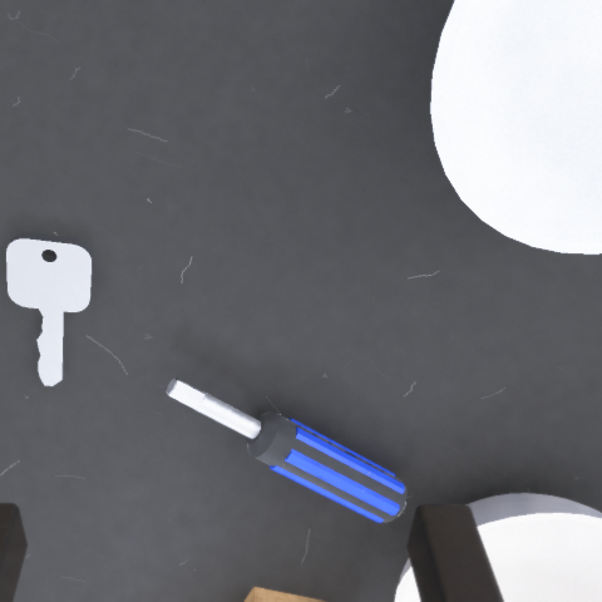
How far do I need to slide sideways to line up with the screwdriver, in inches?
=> right 1.1
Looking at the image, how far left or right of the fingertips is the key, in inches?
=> left 1.8
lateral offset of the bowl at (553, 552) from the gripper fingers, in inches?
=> right 4.9
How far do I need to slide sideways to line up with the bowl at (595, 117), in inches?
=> right 3.4
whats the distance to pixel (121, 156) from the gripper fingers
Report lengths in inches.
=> 4.1
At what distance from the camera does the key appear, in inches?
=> 7.5
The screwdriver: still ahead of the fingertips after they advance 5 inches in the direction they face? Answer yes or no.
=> no
